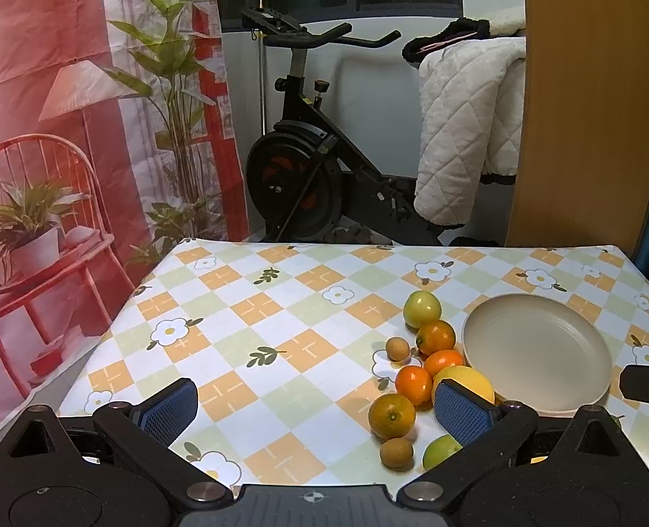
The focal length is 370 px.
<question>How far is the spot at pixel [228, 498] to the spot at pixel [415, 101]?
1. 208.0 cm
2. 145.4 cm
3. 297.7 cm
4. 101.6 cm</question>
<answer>2</answer>
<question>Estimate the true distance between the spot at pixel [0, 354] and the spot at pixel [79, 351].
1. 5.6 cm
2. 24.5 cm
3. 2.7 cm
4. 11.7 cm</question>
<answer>2</answer>
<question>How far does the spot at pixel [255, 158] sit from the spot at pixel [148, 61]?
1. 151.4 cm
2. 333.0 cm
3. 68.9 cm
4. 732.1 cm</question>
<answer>3</answer>
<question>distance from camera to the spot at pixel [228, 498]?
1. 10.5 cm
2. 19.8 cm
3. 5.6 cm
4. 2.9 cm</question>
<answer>3</answer>
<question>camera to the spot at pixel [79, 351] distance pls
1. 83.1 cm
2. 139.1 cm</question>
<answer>1</answer>
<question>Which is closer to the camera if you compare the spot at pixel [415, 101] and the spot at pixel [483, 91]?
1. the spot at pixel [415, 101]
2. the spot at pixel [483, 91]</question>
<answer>2</answer>
